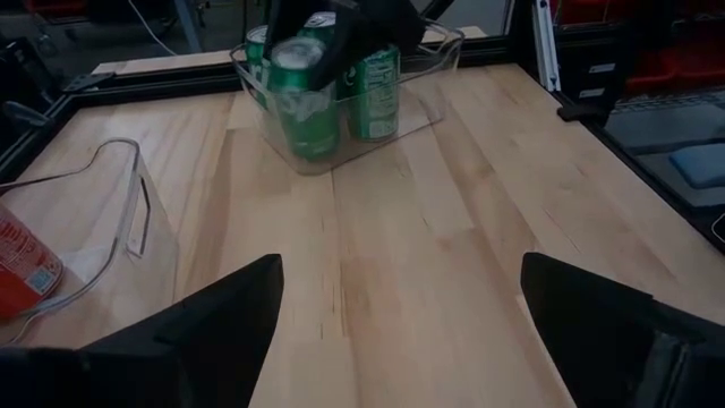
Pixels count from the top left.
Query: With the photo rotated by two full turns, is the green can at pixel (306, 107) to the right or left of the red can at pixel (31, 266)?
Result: right
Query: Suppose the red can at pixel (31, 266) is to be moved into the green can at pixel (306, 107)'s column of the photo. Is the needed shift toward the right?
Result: yes
